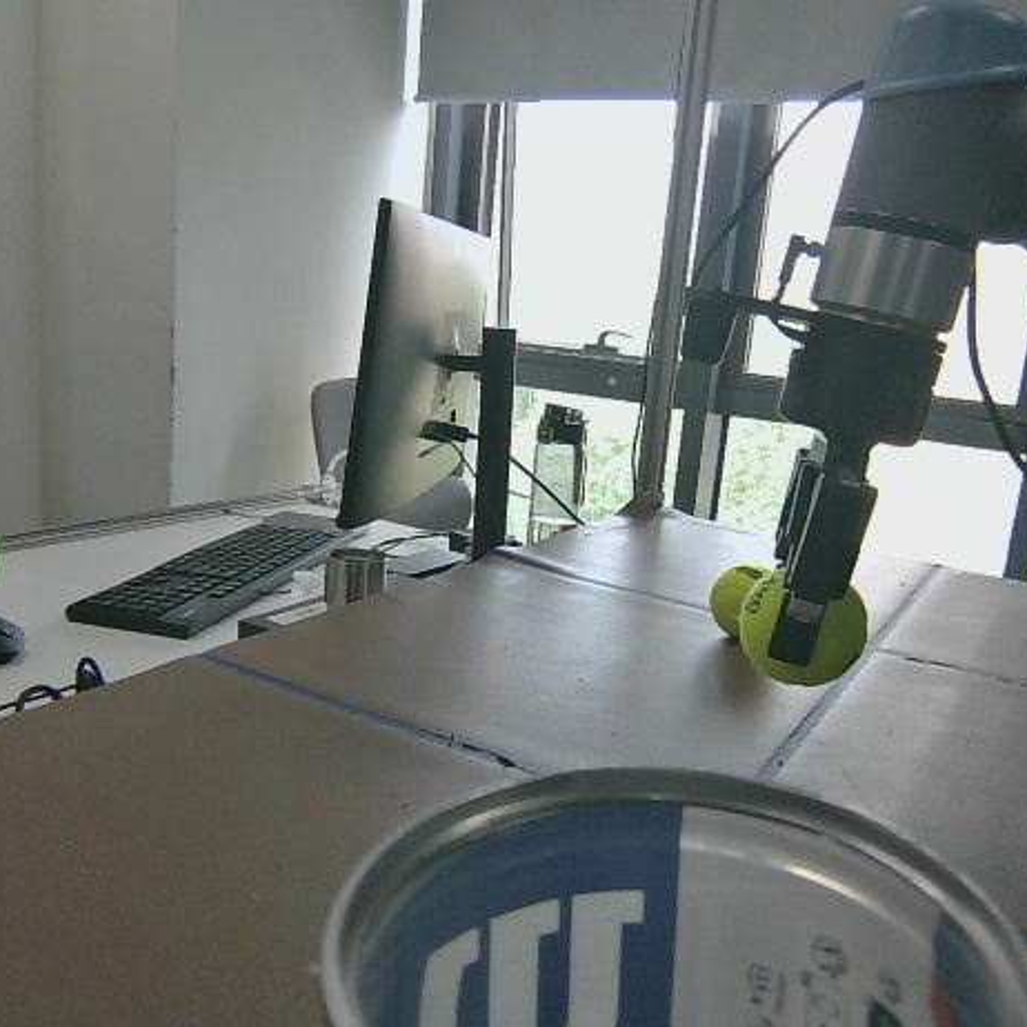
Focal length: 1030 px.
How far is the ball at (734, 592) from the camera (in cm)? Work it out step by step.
Real size: about 5.7 cm
Edges: (719, 625), (748, 565)
Size in the image = sqrt((748 - 719)^2 + (625 - 565)^2) = 67 px
Depth = focal length * real size / size in the image = 1030 * 5.7 / 67 = 87.6 cm
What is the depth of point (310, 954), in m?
0.433
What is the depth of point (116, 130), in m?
2.206
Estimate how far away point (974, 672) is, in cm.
87.6
